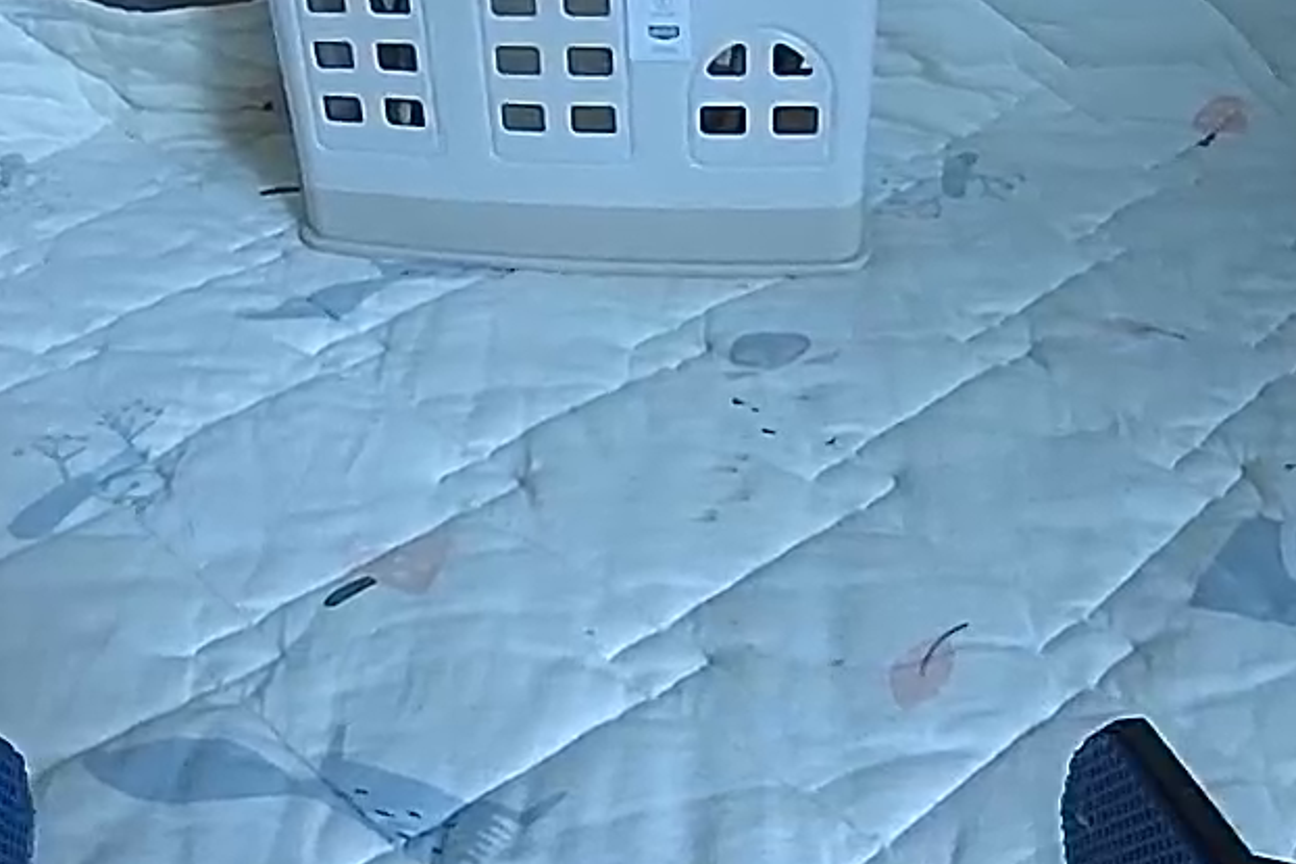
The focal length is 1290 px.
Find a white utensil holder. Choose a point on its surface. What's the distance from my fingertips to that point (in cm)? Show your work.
Where the fingertips would meet: at (548, 728), depth ≈ 12.9 cm
White utensil holder: at (536, 53), depth ≈ 38.1 cm
Ahead = object depth − fingertip depth = 38.1 − 12.9 = 25.2 cm
Right of the fingertips ≈ -0.1 cm
Down from the fingertips ≈ -13.4 cm
Distance = √(ahead² + right² + down²) = √(25.2² + (-0.1)² + (-13.4)²) = 28.5 cm
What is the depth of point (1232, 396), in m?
0.334
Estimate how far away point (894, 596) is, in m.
0.288
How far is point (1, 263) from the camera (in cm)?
45.4
